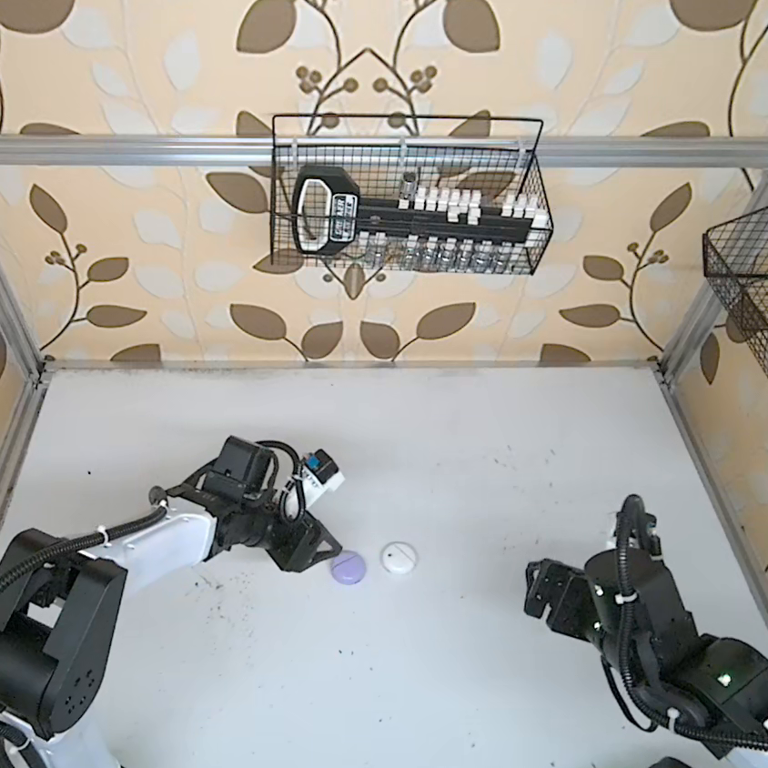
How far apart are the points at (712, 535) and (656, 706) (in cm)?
55.5
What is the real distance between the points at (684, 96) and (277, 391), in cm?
74.6
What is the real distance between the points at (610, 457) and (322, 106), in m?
0.704
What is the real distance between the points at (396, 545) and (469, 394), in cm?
38.0
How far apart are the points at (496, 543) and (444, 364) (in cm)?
37.8
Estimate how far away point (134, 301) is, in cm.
115.2
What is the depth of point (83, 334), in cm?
120.9
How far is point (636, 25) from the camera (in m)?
0.821
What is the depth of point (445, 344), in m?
1.223
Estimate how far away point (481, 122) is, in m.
0.920
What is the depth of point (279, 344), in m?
1.225
